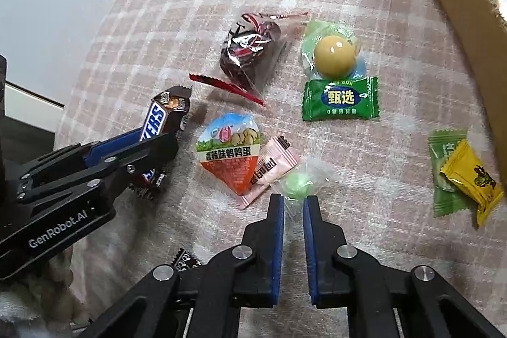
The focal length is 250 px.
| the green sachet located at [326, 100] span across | 22 mm |
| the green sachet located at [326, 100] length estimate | 45 mm |
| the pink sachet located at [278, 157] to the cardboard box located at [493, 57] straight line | 135 mm |
